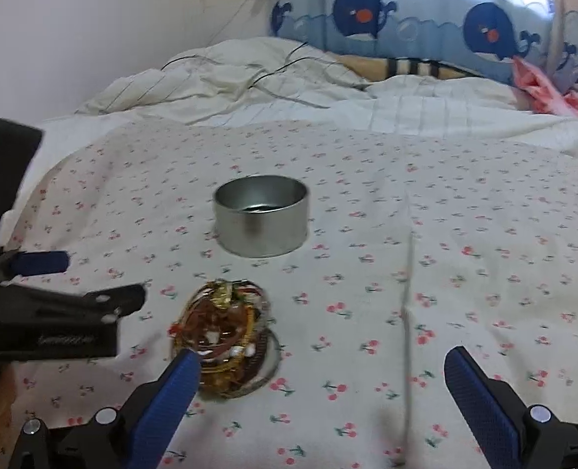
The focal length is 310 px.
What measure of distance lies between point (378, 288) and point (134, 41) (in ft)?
3.452

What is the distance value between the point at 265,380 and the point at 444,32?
1162 mm

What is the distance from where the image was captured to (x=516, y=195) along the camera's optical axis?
1.113 feet

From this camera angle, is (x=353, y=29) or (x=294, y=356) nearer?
(x=294, y=356)

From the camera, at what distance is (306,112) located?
0.685m

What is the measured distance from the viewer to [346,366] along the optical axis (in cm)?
19.1

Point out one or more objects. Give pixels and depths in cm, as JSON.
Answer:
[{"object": "bed", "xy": [492, 233], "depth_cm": 27.6}]

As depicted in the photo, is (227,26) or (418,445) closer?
(418,445)

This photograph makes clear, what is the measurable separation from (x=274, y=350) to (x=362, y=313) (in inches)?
2.96

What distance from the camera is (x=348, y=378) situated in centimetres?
18.2

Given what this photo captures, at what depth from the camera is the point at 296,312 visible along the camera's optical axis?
0.237 metres

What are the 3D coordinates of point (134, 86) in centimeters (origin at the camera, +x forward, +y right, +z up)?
(67.5, -42.2, 40.6)

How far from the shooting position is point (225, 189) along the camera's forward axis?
13.12 inches

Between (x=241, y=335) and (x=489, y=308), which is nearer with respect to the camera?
(x=241, y=335)

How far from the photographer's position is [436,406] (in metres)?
0.141

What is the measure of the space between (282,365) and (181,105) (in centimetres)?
78.3

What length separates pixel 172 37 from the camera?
0.901 meters

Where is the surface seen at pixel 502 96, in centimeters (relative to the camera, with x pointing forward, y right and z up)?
(72.1, 65.2, 46.7)
